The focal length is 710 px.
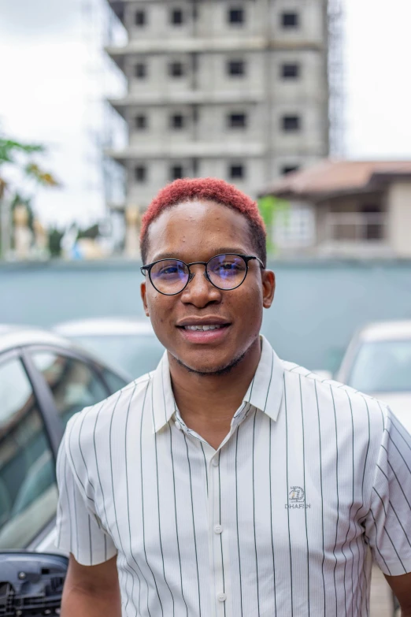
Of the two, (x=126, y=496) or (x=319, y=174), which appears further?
(x=319, y=174)

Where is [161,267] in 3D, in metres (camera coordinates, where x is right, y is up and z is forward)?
(-0.09, 0.08, 1.45)

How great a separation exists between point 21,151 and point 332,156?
4372cm

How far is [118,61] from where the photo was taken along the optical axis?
42906 mm

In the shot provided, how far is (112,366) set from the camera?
3.57m

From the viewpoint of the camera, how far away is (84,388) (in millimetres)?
3410

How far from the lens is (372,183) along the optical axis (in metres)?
24.1

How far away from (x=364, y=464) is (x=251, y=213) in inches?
22.1

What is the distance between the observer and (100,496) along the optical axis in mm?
1471

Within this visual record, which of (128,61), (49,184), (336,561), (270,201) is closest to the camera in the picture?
(336,561)

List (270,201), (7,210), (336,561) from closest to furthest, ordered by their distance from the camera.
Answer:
(336,561), (7,210), (270,201)

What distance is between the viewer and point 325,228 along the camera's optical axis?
94.0ft

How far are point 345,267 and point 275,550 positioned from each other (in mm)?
8168

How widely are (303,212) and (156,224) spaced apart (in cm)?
3094

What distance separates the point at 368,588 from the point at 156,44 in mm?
44010

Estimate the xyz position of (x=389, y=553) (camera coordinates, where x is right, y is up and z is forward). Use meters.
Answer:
(0.36, -0.49, 1.40)

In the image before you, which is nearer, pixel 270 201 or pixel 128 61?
pixel 270 201

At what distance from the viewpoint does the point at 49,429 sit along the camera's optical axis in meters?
2.69

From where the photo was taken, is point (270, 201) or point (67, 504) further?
point (270, 201)

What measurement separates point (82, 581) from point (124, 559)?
176mm

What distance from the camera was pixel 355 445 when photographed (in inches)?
53.4

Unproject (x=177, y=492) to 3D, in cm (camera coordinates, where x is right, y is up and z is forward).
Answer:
(-6, -36, 140)

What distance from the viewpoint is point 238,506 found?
137 cm
